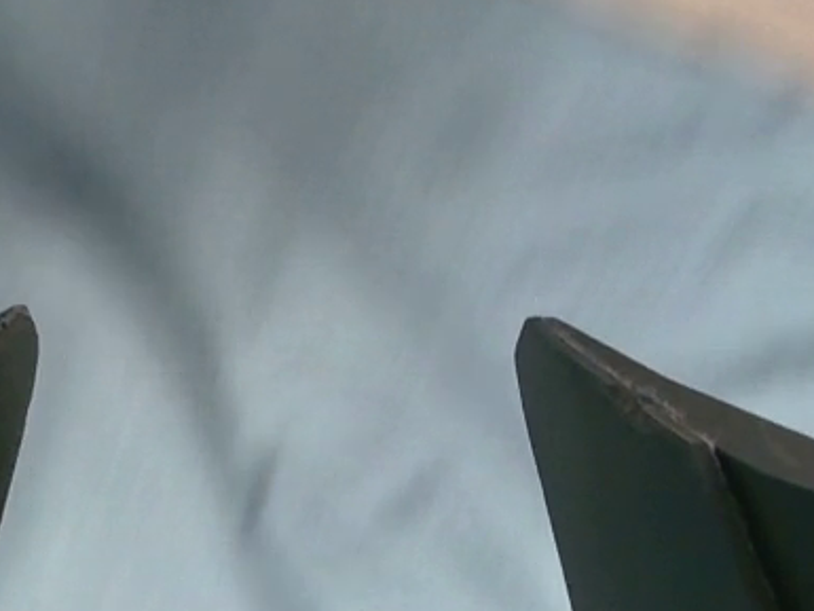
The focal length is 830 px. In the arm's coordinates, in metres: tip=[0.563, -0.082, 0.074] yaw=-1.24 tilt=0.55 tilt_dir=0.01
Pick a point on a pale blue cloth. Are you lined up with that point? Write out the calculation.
Pale blue cloth: pixel (280, 161)
Where the gripper would land: (247, 232)
Error right in the picture ≈ 0.007 m
Error up in the picture ≈ 0.017 m
Picture right, in the arm's axes = (cos(yaw), sin(yaw)) = (cos(-1.24), sin(-1.24)) = (0.325, -0.946)
Picture up, in the arm's axes = (-sin(yaw), cos(yaw)) = (0.946, 0.325)
Move = error right · picture right + error up · picture up = 0.007 · (0.325, -0.946) + 0.017 · (0.946, 0.325) = (0.018, -0.001) m
New position = tip + move = (0.563, -0.082) + (0.018, -0.001) = (0.581, -0.083) m
Distance to move = √(0.018² + (-0.001)²) = 0.018 m
Lined up (within 0.02 m)? 0.018 < 0.02, so yes
